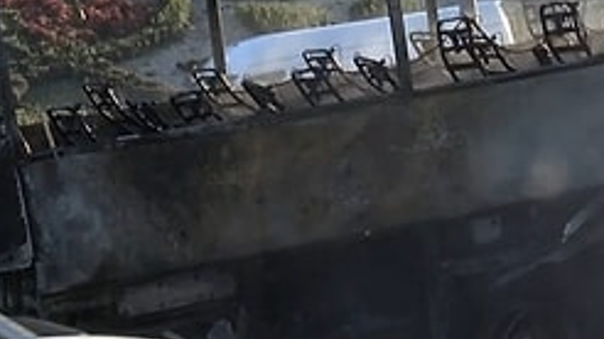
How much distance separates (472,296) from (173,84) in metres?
16.6

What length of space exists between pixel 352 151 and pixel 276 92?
1.07 meters

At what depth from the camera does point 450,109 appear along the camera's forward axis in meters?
9.18

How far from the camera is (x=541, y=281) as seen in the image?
31.4 feet

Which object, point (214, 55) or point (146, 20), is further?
point (146, 20)

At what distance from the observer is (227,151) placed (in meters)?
8.78

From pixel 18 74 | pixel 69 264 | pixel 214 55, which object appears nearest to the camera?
pixel 69 264

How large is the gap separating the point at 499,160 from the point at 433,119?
0.47 m

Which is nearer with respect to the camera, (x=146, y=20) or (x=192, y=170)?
(x=192, y=170)

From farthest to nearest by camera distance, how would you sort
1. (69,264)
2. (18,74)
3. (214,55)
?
(18,74) > (214,55) > (69,264)

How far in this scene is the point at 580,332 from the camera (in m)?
9.74

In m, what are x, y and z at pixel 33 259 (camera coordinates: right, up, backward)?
(-1.35, -0.45, -8.40)

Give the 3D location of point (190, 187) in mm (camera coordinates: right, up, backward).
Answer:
(-587, -98, -8728)

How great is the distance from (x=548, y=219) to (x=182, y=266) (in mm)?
2240

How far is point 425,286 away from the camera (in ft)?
30.4

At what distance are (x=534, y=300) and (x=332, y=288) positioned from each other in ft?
3.97

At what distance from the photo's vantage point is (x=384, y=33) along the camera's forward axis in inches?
645

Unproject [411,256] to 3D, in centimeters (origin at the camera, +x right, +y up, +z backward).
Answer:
(62, -50, -930)

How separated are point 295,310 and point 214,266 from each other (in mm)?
629

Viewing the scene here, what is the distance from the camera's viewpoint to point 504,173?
30.5 ft

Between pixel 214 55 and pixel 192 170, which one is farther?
pixel 214 55

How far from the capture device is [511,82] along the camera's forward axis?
9305 mm

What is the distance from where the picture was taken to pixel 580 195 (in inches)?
375
